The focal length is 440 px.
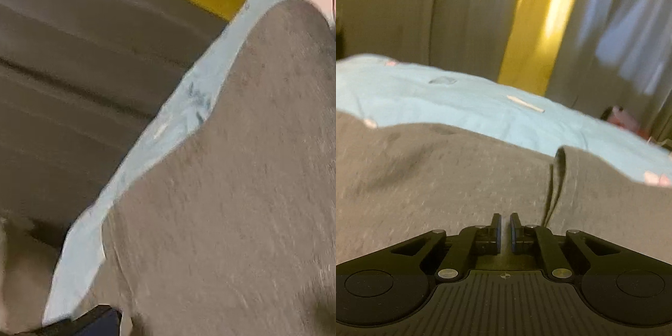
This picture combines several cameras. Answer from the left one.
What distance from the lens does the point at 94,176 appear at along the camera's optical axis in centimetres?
184.2

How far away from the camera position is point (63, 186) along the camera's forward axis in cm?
189.4

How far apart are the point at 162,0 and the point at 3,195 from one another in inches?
46.28

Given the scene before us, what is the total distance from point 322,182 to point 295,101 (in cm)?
6.3

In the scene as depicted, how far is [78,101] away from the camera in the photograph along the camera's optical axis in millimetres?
1584

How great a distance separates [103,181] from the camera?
72.99 inches

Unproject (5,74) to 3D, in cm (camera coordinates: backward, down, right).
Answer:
(-150.8, -33.2, -58.8)

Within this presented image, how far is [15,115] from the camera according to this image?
5.369ft

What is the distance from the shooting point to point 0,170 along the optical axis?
1854mm

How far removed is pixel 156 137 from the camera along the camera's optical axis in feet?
2.153

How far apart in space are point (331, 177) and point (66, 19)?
1.308 meters

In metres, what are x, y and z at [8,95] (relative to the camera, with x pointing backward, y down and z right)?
(-1.570, -0.268, -0.595)

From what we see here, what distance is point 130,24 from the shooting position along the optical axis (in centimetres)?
136.1

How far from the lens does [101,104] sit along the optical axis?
1586 mm

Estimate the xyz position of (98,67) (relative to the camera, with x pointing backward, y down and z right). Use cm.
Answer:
(-147.8, -33.6, -23.9)
